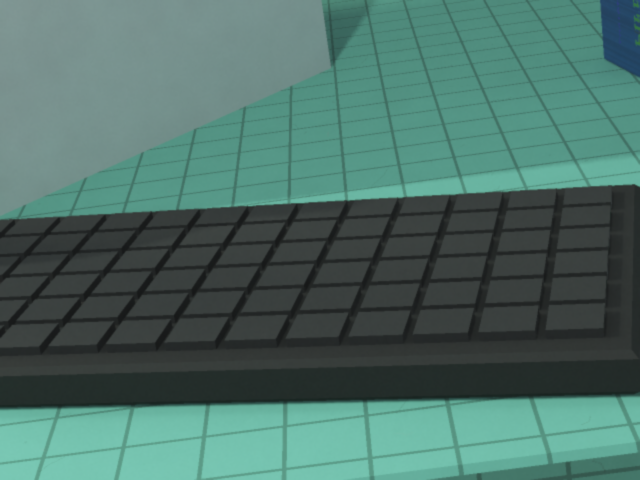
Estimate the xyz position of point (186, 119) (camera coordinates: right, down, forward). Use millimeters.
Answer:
(-64, -58, 680)

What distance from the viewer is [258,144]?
648 mm

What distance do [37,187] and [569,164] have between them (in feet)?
0.756

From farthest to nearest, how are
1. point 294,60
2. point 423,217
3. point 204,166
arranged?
point 294,60 > point 204,166 > point 423,217

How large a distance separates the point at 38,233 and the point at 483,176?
0.177 meters

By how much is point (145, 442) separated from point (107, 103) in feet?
0.886

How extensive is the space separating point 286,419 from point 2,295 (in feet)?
0.413

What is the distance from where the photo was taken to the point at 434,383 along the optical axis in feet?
1.312

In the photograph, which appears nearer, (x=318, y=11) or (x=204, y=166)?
(x=204, y=166)

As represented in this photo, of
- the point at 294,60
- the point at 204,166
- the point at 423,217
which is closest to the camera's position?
the point at 423,217

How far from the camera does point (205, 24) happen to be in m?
0.680

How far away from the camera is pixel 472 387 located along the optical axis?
39.8 centimetres

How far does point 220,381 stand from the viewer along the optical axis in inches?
16.32

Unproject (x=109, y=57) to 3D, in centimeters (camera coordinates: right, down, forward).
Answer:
(-9.5, -8.3, 63.8)

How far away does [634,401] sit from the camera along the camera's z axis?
0.387m

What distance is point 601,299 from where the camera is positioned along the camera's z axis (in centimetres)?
41.0

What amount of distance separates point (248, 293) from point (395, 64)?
12.32 inches

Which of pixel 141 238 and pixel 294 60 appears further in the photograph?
pixel 294 60

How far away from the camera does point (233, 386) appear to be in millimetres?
414

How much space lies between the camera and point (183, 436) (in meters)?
0.404

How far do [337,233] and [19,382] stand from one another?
12.6 centimetres

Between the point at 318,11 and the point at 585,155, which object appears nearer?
the point at 585,155

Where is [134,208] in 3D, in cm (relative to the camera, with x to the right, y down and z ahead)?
(-7.8, -1.3, 59.1)
